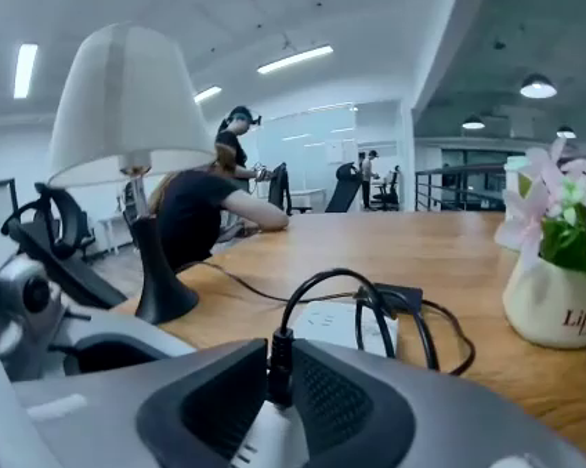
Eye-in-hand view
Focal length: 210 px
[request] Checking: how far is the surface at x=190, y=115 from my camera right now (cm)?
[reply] 19 cm
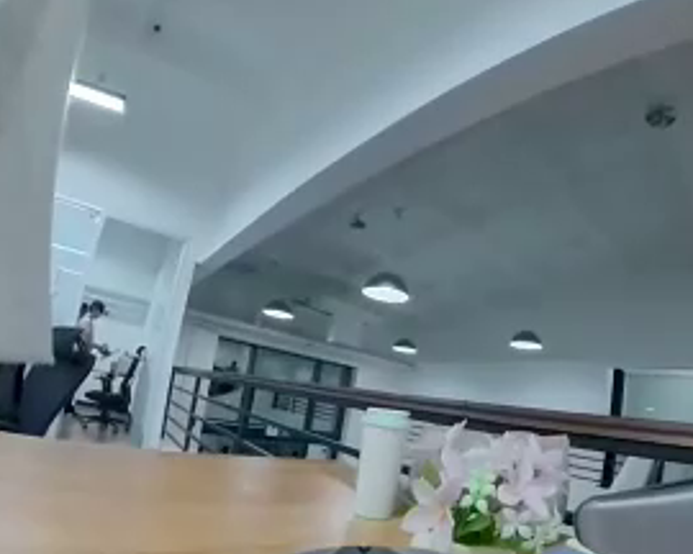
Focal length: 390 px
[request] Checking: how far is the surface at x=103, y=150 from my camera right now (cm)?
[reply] 371 cm
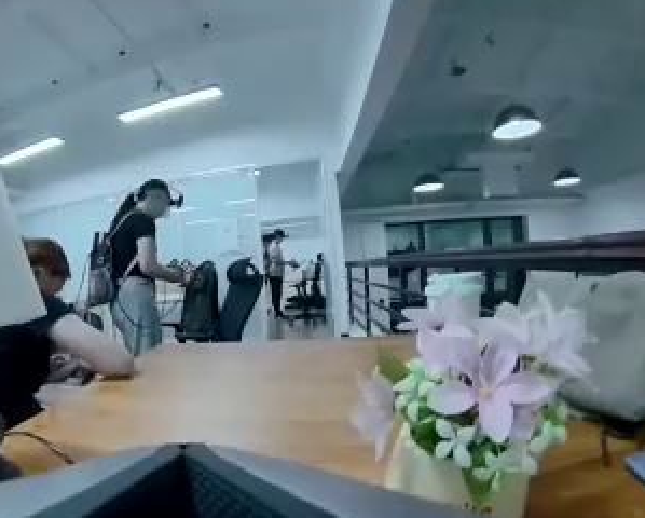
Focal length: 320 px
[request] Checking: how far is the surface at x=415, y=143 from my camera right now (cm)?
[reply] 595 cm
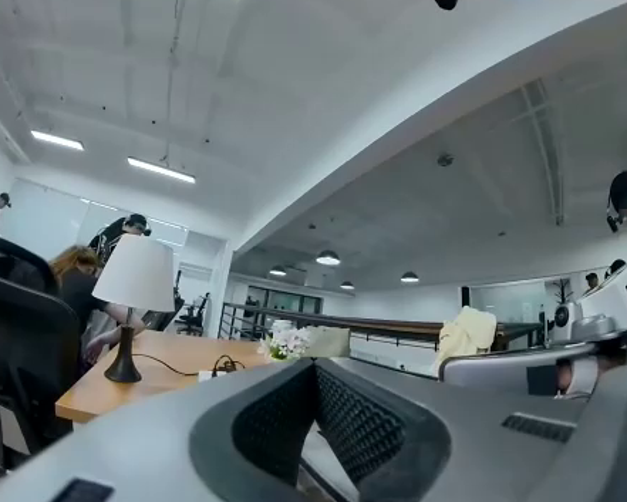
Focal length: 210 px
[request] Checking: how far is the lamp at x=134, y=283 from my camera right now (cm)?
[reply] 40 cm
